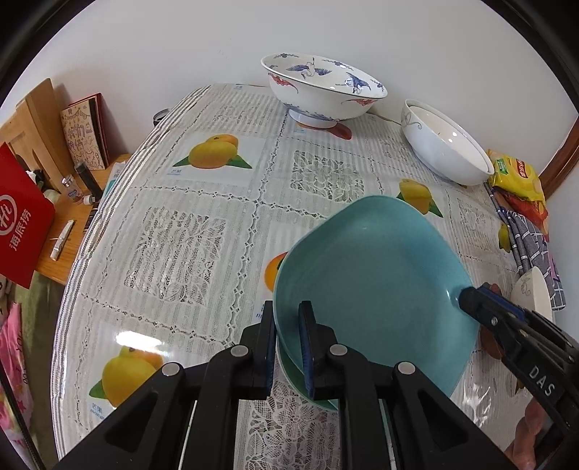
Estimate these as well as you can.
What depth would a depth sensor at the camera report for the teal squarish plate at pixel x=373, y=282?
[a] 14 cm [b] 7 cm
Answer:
a
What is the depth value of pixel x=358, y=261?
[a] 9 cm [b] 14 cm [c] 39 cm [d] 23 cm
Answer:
b
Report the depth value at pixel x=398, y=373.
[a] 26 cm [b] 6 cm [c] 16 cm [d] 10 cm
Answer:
b
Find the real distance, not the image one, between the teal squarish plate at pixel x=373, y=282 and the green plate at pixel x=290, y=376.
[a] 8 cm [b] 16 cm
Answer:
a
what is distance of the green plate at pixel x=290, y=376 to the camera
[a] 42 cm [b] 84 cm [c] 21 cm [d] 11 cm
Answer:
d
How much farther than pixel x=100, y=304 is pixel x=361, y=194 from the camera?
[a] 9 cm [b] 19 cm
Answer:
a
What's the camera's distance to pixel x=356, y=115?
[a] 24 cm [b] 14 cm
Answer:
a
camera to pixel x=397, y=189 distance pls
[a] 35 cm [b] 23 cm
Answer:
b
